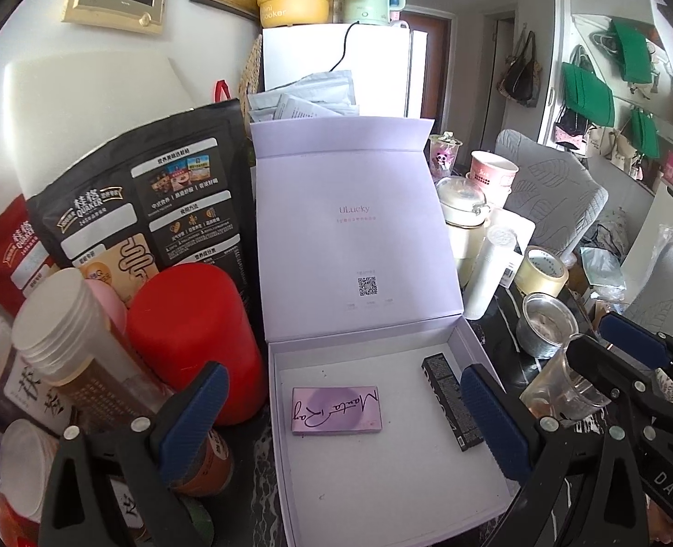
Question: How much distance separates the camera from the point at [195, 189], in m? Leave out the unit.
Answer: 0.236

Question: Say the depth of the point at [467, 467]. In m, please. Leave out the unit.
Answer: 0.216

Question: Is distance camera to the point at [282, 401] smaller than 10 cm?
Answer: no

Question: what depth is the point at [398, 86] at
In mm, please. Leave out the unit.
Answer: 738

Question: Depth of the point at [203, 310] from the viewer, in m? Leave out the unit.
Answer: 0.187

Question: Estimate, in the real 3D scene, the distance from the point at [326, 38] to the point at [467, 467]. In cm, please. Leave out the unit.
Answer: 99.2

